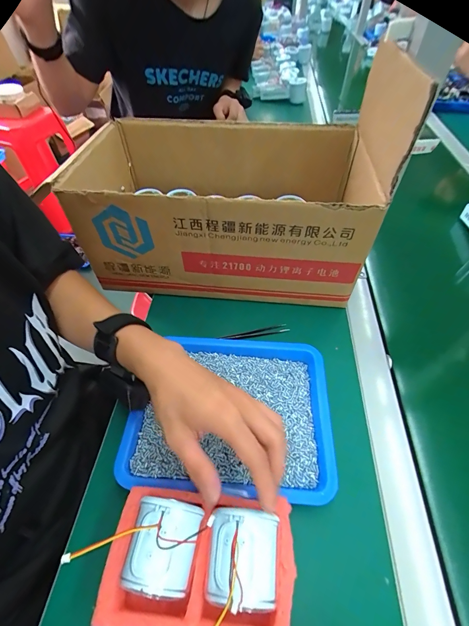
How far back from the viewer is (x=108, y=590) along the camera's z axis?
0.227 metres

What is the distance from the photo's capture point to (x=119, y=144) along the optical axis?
0.495 metres

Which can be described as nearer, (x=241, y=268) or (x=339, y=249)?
(x=339, y=249)

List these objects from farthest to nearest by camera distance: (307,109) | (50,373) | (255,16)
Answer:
(307,109) > (255,16) > (50,373)

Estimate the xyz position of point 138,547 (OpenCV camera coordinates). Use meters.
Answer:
(-0.073, 0.176, 0.226)

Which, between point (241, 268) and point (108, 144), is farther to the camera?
point (108, 144)

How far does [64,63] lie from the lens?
65.0 cm

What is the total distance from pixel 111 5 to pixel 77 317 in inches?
31.26

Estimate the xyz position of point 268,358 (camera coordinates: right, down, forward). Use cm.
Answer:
(4.3, 5.8, 38.8)

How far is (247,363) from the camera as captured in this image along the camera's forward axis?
0.381 metres

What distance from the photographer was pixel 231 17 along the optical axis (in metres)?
0.777

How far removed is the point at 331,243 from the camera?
0.357 m

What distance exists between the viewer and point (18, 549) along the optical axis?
0.290 meters

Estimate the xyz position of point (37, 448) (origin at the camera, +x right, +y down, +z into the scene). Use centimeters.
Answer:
(-19.5, 13.3, 29.6)

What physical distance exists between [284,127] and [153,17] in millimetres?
549

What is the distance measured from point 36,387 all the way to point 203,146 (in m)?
0.442

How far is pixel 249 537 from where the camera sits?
0.228m

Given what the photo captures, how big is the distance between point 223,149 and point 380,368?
22.65 inches

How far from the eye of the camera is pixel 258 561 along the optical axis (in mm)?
219

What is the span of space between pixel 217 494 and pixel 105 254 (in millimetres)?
330

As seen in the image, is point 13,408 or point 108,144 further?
point 108,144

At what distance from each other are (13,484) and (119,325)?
16.9 centimetres

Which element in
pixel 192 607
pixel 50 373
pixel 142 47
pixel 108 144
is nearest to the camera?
pixel 192 607
